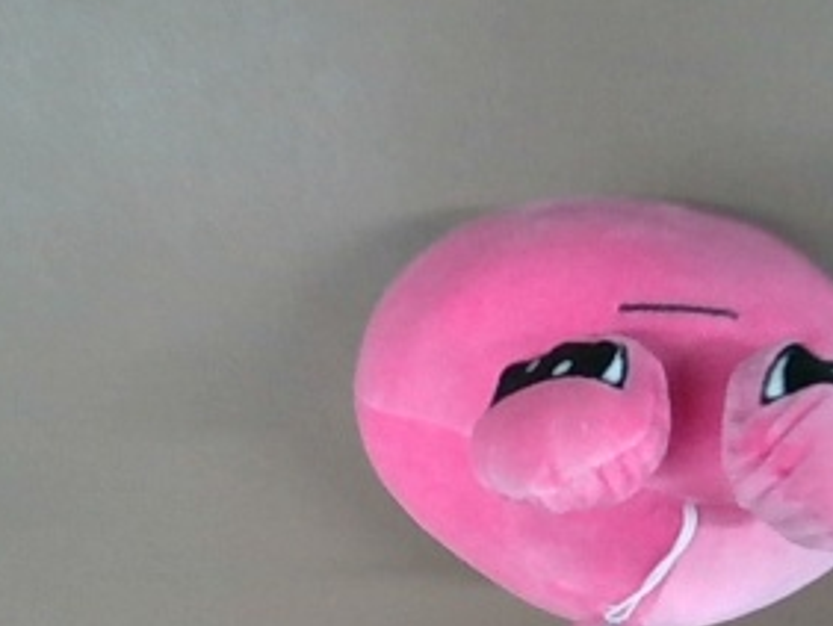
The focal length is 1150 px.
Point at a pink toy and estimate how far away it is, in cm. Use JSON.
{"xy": [627, 406], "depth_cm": 28.4}
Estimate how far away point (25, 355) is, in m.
0.475
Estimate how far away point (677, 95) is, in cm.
43.9
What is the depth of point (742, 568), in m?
0.351
